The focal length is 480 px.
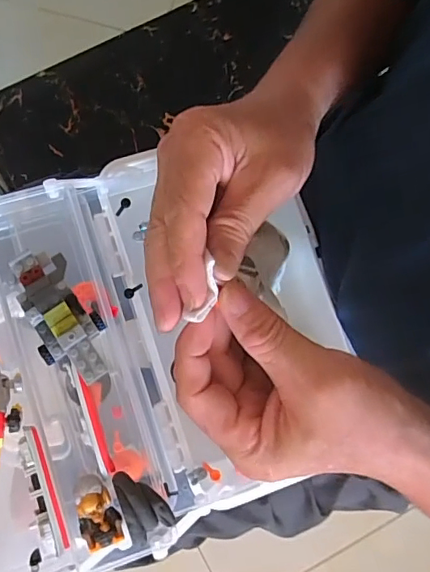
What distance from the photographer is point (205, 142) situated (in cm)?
25.6

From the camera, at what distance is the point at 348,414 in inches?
9.90

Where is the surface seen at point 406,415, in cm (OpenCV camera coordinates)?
(9.1, 6.3, 26.6)

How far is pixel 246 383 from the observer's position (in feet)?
0.930

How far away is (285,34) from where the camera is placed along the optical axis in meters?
0.998

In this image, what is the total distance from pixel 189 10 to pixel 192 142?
2.808 feet

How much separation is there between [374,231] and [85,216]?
0.654 feet

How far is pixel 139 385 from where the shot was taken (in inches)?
14.30

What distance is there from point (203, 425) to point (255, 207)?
4.75 inches

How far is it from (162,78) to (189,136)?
0.777 metres

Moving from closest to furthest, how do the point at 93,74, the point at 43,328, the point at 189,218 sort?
the point at 189,218, the point at 43,328, the point at 93,74

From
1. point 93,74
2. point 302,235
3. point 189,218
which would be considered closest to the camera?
point 189,218

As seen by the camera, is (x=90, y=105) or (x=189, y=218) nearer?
(x=189, y=218)

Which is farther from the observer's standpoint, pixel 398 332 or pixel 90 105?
pixel 90 105

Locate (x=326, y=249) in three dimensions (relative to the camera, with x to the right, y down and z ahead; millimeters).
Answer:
(80, -29, 390)

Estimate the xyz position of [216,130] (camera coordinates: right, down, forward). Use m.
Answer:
(-0.001, -0.084, 0.258)

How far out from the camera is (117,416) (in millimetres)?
337

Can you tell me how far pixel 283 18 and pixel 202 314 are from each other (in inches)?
37.18

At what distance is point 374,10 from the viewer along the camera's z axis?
0.321 metres

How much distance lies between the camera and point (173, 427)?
365 millimetres

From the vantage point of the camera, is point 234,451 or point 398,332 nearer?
point 234,451

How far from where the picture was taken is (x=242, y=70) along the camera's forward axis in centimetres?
98.3

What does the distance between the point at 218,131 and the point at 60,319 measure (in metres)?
0.140
